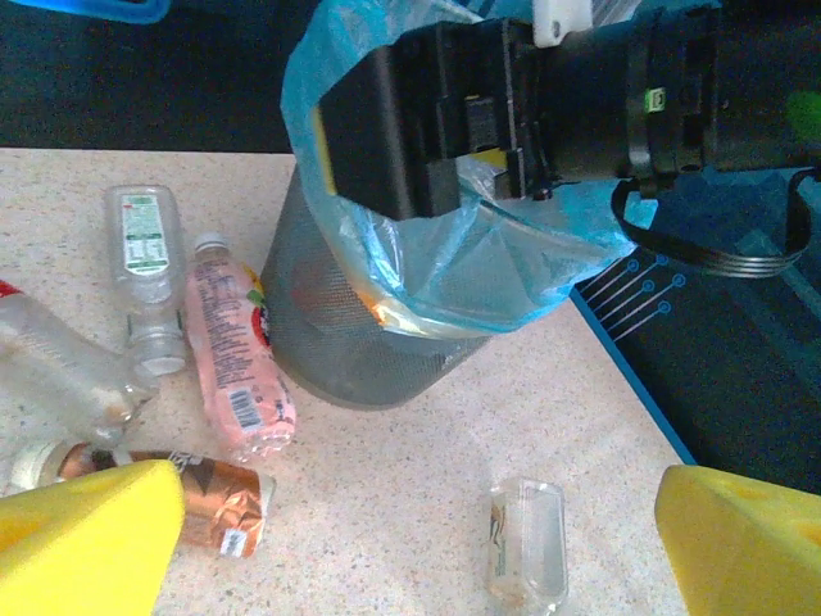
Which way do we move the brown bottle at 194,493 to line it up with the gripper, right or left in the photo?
Right.
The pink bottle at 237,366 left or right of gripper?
Left.
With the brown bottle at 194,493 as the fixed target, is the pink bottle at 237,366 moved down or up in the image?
Down.
